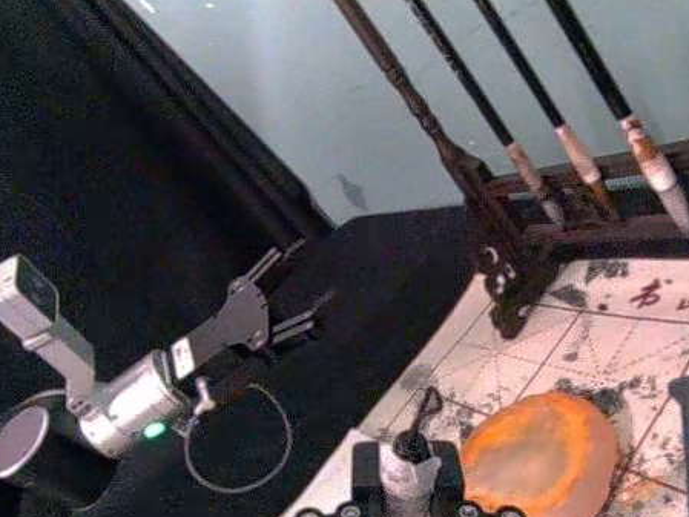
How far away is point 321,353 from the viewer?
0.683 m

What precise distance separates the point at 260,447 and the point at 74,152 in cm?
59.0

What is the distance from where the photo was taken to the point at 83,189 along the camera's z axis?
0.955 metres

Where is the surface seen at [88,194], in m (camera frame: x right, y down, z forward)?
(-0.396, -0.100, 0.957)

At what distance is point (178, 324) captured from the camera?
3.293 feet

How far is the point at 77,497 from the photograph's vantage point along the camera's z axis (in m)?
0.478

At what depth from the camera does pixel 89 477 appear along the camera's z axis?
1.581 ft

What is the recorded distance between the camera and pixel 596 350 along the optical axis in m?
0.380

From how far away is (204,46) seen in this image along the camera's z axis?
0.896 meters

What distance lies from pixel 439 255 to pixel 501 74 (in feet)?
0.704

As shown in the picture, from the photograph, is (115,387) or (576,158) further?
(115,387)

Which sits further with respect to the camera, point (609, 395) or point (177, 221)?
point (177, 221)

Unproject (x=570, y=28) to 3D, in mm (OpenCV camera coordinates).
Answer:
(103, -106, 271)

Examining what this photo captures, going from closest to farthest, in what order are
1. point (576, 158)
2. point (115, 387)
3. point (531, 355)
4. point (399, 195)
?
point (576, 158) < point (531, 355) < point (115, 387) < point (399, 195)

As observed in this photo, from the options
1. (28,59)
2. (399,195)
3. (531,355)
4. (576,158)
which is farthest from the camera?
(28,59)

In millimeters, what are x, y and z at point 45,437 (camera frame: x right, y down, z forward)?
(-225, 135, 463)

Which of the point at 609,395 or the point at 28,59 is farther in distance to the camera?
the point at 28,59

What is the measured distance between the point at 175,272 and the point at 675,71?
798 mm

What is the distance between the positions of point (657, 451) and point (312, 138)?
681mm

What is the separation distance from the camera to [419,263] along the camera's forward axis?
2.232 feet

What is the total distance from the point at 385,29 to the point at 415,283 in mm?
258

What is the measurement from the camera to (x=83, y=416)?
47.1 centimetres

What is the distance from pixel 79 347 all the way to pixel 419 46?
15.21 inches
